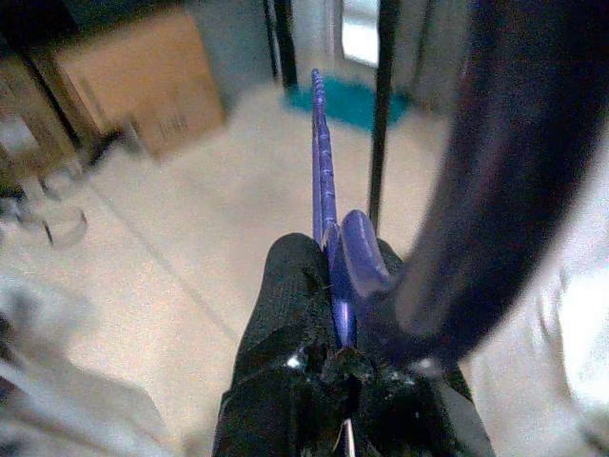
(1) Is the camera closer to the spot at pixel (330, 264) than to the spot at pixel (104, 110)?
Solution: yes
(2) Checking: how far is the spot at pixel (574, 178) from my camera right now? I need it in cm.
Solution: about 5.3cm
(3) At what distance from the camera does the spot at pixel (473, 94) appear? I need it in cm.
Solution: about 5.4cm
(4) Could you work out the distance between the spot at pixel (574, 178) and the spot at pixel (356, 429)? I need it in cm.
Solution: about 4.9cm
(5) i need the depth for the spot at pixel (479, 83)
I need it in cm.
Solution: about 5.3cm
(6) what depth is the spot at pixel (269, 354) at
I need it in cm.
Solution: about 6.2cm
(7) How far off is the spot at pixel (104, 110) from the spot at pixel (479, 83)? I need it in cm.
Solution: about 134.1cm
(8) I'd like the distance from the camera to the spot at pixel (356, 429). I need it in cm.
Solution: about 6.0cm
